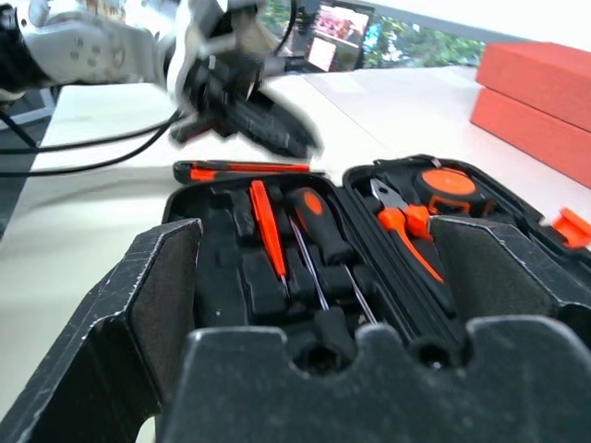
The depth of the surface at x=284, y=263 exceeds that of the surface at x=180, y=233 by 16.5cm.
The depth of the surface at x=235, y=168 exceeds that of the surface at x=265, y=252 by 9.4cm.
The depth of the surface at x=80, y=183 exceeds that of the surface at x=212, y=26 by 10.7cm.
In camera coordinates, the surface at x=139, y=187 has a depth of 34.9cm.
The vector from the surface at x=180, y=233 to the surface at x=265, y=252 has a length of 17.8cm.
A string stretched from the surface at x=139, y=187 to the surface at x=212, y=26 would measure 17.4cm.
